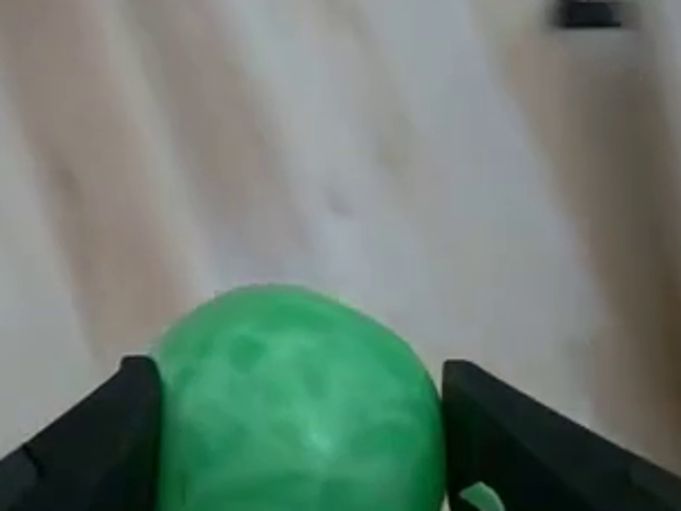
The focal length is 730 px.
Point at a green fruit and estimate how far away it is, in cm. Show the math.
Position in the image: (304, 460)
Edges: (162, 472), (443, 490)
Size in the image = sqrt((443 - 162)^2 + (490 - 472)^2) = 282 px
Physical size: about 3.6 cm
Depth = focal length * physical size / size in the image = 730 * 3.6 / 282 = 9.3 cm
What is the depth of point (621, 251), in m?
0.26
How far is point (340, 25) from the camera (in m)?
0.27
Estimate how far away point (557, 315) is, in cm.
25.2
